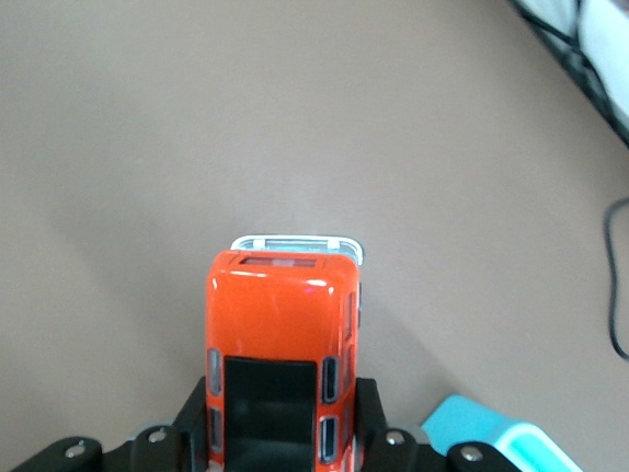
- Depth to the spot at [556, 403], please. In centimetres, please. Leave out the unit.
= 32.4
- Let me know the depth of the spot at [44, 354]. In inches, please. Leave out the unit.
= 11.8
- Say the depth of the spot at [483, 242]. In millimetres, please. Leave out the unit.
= 332
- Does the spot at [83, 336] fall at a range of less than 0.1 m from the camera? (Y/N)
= N
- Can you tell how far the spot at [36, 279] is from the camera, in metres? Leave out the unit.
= 0.304
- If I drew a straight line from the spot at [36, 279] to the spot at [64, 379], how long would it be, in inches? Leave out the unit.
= 2.9
